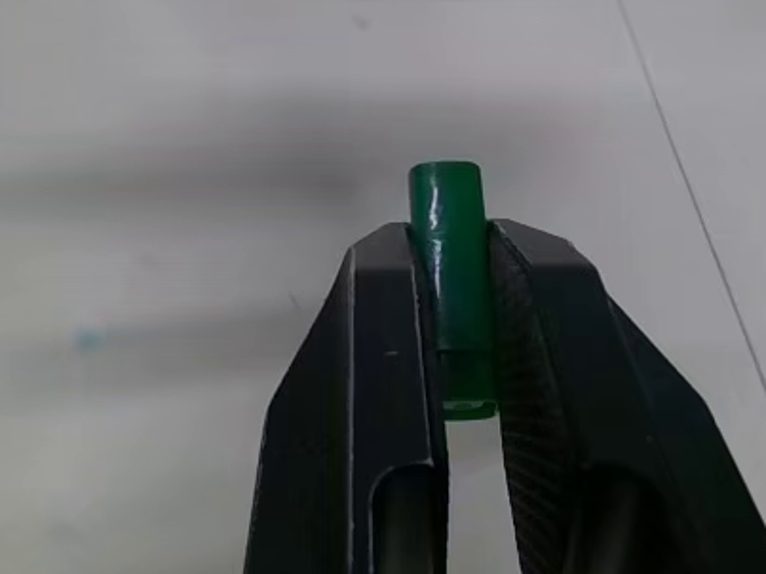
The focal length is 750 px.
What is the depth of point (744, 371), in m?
0.220
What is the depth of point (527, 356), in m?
0.073
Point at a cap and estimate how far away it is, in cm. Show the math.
Position in the image: (451, 257)
Endpoints: (446, 163), (462, 419)
Apparent span = √((462 − 446)² + (419 − 163)²) = 256 px
Actual span ≈ 3.3 cm
Distance = focal length × actual span ÷ apparent span = 750 × 3.3 ÷ 256 = 9.7 cm
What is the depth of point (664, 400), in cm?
6.5
